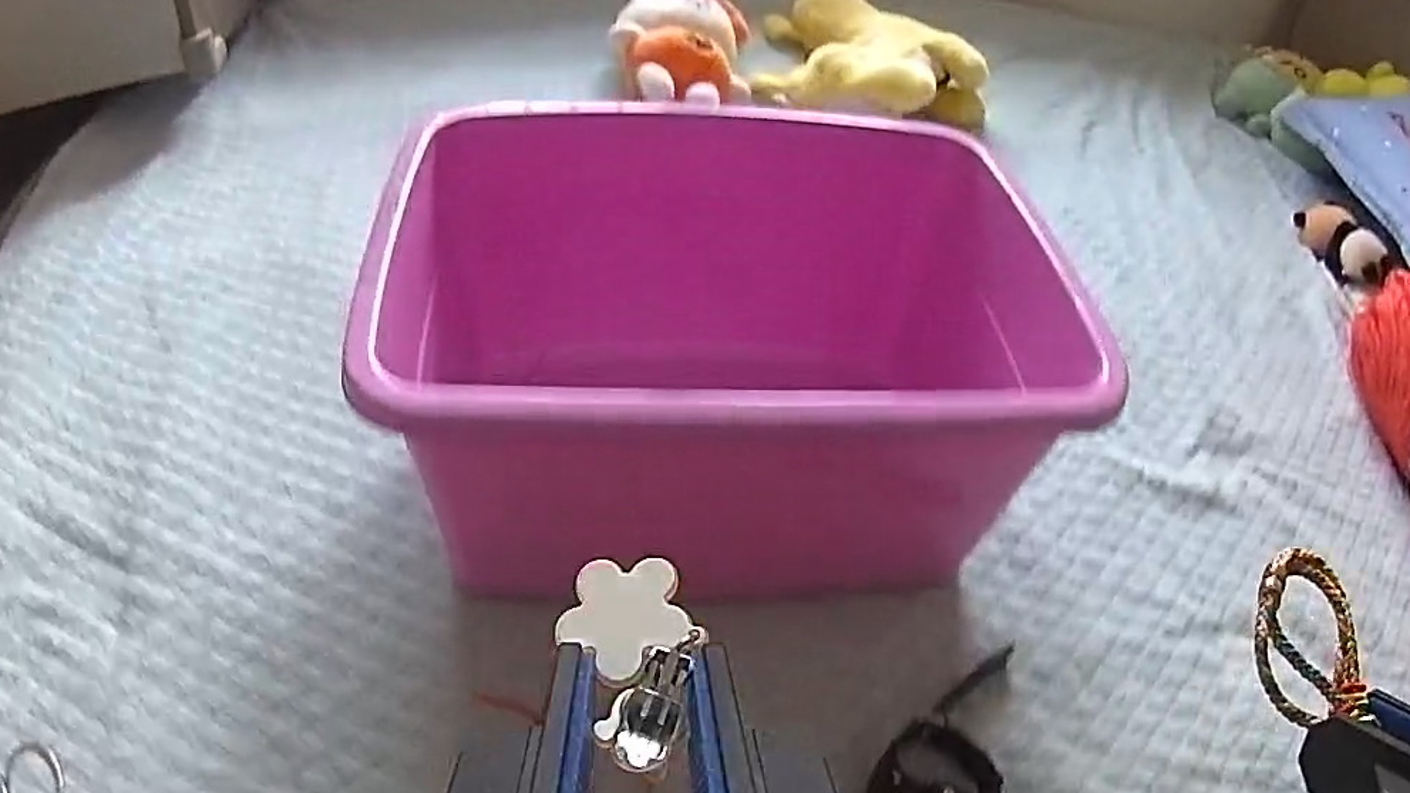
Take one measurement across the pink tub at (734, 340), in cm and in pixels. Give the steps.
True size ≈ 29.3 cm
Opposite edges: (730, 600), (738, 107)
Apparent size = √((738 − 730)² + (600 − 107)²) = 493 px
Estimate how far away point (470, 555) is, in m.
0.45
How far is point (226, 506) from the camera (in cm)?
51.4
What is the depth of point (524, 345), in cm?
60.4
